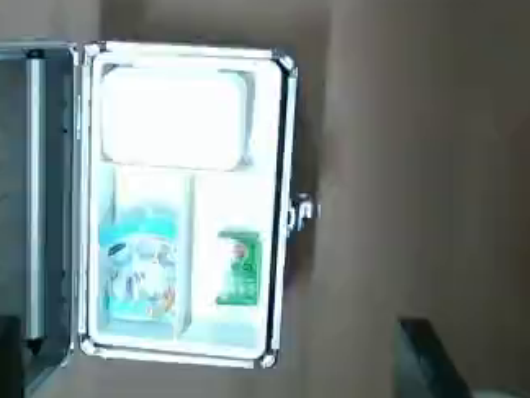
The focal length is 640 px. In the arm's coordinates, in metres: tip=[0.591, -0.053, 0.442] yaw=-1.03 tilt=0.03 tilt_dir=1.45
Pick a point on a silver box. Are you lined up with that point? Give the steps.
Silver box: pixel (184, 199)
Spot straight below the gripper: (253, 140)
Offset right in the image ≈ -0.056 m
Offset up in the image ≈ -0.049 m
Image right, in the arm's axes = (cos(yaw), sin(yaw)) = (cos(-1.03), sin(-1.03)) = (0.515, -0.857)
Image up, in the arm's axes = (-sin(yaw), cos(yaw)) = (0.857, 0.515)
Move = offset right * image right + offset up * image up = -0.056 * (0.515, -0.857) + (-0.049) * (0.857, 0.515) = (-0.071, 0.023) m
Goal = tip + move = (0.591, -0.053) + (-0.071, 0.023) = (0.520, -0.030) m
Distance to move = sqrt((-0.071)^2 + 0.023^2) = 0.075 m
Lined up (within 0.02 m)? 0.075 >= 0.02, so no
